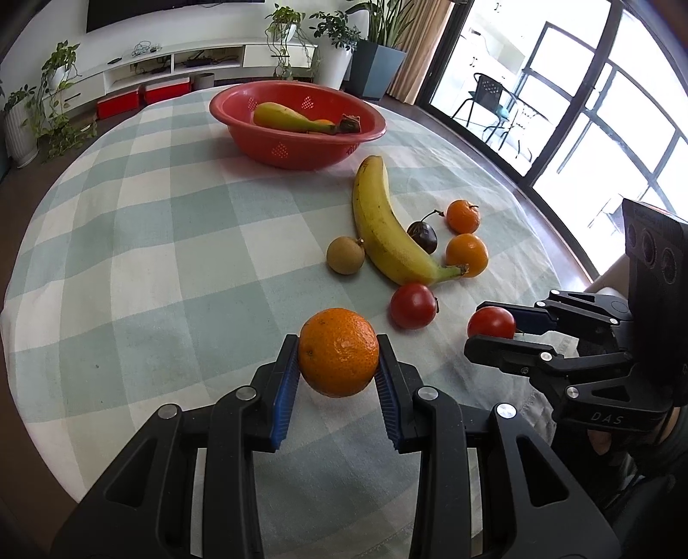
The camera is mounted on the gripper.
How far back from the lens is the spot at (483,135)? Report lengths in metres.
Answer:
Roughly 2.17 m.
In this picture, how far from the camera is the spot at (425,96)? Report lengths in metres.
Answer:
It's about 2.22 m away.
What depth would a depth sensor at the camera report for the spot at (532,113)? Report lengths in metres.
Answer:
It's roughly 1.98 m from the lens.
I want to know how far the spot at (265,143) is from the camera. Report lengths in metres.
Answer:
About 0.22 m from the camera.
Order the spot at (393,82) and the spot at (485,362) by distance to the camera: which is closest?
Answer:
The spot at (485,362) is closer to the camera.
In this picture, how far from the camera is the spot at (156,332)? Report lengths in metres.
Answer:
Around 0.14 m.
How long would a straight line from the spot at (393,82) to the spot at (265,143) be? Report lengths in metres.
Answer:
2.70 m
